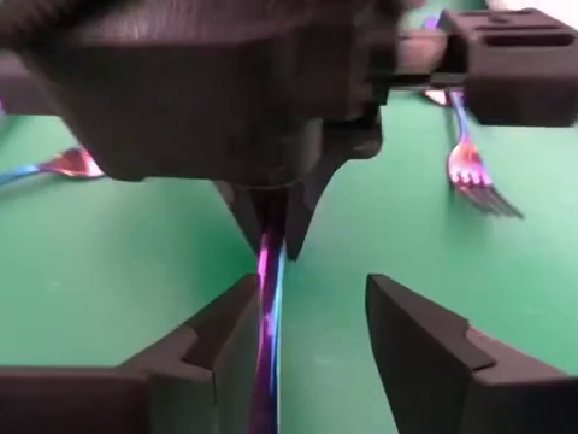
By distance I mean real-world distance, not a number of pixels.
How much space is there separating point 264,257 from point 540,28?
0.120m

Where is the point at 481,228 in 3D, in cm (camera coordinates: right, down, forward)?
(10.5, 0.6, 21.6)

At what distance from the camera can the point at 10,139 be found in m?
0.204

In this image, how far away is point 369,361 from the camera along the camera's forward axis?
17.1cm

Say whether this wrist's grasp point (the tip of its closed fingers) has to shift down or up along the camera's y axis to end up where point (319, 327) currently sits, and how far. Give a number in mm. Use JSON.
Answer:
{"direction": "down", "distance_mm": 31}

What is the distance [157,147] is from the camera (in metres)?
0.076

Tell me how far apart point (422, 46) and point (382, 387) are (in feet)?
0.433

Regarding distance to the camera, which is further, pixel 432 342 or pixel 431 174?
pixel 431 174

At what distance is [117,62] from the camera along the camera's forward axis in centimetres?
6.1

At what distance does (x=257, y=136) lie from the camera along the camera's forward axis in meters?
0.070

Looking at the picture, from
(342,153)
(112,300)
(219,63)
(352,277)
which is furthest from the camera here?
(352,277)

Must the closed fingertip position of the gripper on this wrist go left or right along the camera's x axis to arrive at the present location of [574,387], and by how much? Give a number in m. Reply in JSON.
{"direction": "right", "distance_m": 0.023}

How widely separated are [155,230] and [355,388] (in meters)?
0.117

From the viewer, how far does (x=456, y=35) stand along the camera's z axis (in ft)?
0.372

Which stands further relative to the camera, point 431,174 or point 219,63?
point 431,174

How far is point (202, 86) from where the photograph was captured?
63mm

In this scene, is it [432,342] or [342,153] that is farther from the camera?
[342,153]

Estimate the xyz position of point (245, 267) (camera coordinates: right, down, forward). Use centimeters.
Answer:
(-2.1, 2.4, 18.6)

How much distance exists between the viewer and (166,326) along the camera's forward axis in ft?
0.546

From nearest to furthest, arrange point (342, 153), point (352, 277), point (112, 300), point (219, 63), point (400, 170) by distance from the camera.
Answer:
point (219, 63)
point (342, 153)
point (112, 300)
point (352, 277)
point (400, 170)

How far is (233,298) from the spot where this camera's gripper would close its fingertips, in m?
0.031

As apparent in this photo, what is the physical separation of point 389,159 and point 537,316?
0.365 ft

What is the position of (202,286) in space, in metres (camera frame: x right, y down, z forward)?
(-0.040, 0.032, 0.178)

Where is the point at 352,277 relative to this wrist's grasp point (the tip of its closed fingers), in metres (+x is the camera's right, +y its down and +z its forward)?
(0.023, 0.011, 0.081)

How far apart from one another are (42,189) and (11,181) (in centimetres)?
1.6

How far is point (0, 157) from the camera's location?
19.8cm
